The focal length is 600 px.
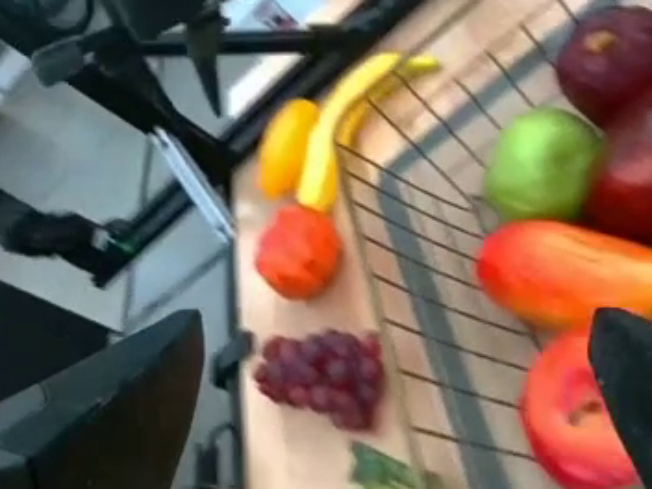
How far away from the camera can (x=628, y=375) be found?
0.09 m

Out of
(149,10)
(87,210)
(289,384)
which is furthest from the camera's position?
(87,210)

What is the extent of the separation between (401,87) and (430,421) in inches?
12.90

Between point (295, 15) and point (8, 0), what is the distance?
181.2 centimetres

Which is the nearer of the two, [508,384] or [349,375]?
[508,384]

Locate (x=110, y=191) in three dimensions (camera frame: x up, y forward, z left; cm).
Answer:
(29.0, 328.1, 117.5)

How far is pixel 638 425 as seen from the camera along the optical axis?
9.1cm

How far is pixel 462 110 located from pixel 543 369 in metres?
0.27

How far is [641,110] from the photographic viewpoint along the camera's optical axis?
301 millimetres

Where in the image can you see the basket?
[614,4]

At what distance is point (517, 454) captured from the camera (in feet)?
1.11

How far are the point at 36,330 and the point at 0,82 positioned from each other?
4245 mm

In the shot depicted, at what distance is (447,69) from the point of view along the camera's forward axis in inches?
21.54

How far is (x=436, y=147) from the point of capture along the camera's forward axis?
0.51 meters

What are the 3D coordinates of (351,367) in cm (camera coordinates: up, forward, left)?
(-8.5, 41.6, -1.8)

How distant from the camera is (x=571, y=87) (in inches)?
13.68

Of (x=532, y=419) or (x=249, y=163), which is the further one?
(x=249, y=163)

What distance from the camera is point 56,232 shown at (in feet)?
2.54
